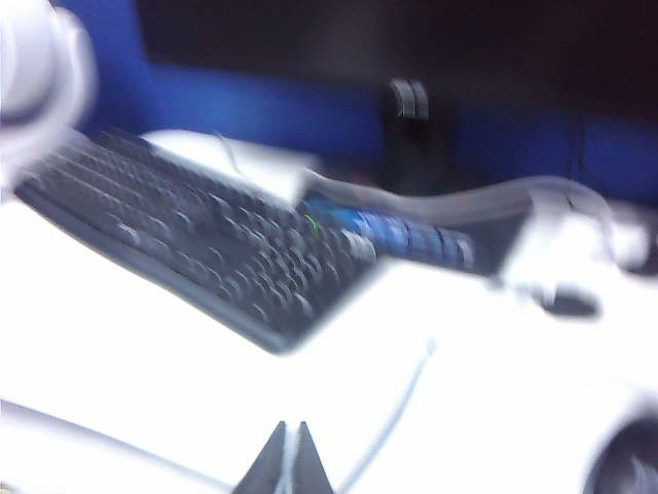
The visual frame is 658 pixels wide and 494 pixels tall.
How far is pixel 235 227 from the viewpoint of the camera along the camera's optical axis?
0.426 metres

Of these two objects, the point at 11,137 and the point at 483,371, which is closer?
the point at 483,371

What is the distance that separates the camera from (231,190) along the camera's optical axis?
1.567 feet

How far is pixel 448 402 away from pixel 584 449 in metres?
0.081

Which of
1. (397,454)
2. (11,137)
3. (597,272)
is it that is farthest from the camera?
(11,137)

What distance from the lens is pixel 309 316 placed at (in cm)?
35.5

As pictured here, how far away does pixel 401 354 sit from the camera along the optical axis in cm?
34.2

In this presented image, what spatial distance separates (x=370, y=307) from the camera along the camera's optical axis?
38.7 cm

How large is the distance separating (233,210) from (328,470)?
25.9 cm

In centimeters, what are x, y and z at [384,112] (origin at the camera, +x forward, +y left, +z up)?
(47.5, -5.0, 13.5)

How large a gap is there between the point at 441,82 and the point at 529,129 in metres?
0.167

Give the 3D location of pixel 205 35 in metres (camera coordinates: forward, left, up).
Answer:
(0.472, 0.130, 0.211)

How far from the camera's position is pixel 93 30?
0.642 m

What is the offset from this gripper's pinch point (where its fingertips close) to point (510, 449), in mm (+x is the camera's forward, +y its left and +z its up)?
(182, -113, -83)

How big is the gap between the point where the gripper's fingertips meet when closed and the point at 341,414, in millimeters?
217

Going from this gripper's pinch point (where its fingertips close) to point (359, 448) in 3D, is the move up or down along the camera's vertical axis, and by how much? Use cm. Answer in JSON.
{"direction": "down", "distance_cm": 8.4}

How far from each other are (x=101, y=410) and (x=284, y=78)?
1.088ft

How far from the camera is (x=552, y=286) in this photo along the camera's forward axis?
14.00 inches

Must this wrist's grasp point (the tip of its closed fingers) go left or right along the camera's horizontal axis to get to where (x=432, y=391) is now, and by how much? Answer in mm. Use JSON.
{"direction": "right", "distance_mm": 74}

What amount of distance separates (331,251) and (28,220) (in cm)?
33.2

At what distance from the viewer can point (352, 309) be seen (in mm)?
384

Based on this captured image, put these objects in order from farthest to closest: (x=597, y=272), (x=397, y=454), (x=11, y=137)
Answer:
(x=11, y=137)
(x=597, y=272)
(x=397, y=454)

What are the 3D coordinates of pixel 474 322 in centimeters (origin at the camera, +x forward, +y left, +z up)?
(37.0, -11.0, -6.1)

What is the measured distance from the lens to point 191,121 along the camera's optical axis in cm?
67.3

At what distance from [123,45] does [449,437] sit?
63.4 centimetres

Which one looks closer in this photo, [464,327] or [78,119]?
[464,327]

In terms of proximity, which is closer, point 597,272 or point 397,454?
point 397,454
